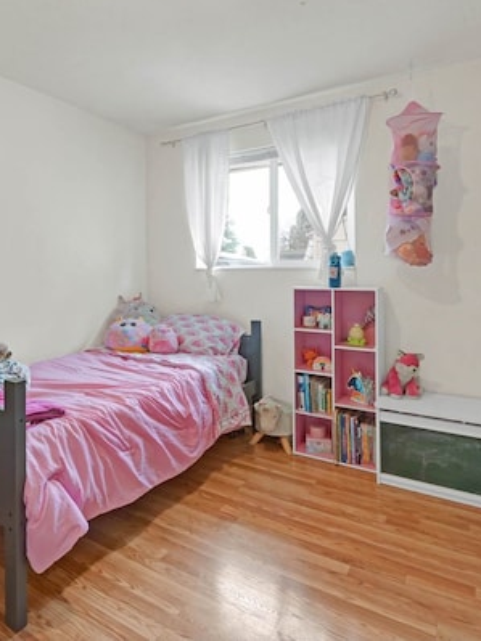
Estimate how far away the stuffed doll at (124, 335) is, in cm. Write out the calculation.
Opposite edges: (104, 335), (149, 335)
Real span ≈ 34.3 cm
Span in the image = 149 - 104 = 45 px
Focal length ≈ 430 px
Distance from the camera = focal length · real span / span in the image = 430 · 34.3 / 45 = 327.8 cm
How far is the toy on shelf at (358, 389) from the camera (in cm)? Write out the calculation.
Opposite edges: (359, 370), (359, 404)
Real span ≈ 21.4 cm
Span in the image = 404 - 370 = 34 px
Distance from the camera = focal length · real span / span in the image = 430 · 21.4 / 34 = 270.6 cm
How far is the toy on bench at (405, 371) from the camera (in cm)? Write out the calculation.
Opposite edges: (402, 351), (402, 396)
Real span ≈ 27.3 cm
Span in the image = 396 - 351 = 45 px
Distance from the camera = focal length · real span / span in the image = 430 · 27.3 / 45 = 260.9 cm
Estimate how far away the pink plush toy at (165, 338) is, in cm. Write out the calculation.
Opposite edges: (148, 338), (179, 338)
Real span ≈ 23.1 cm
Span in the image = 179 - 148 = 31 px
Distance from the camera = focal length · real span / span in the image = 430 · 23.1 / 31 = 320.4 cm
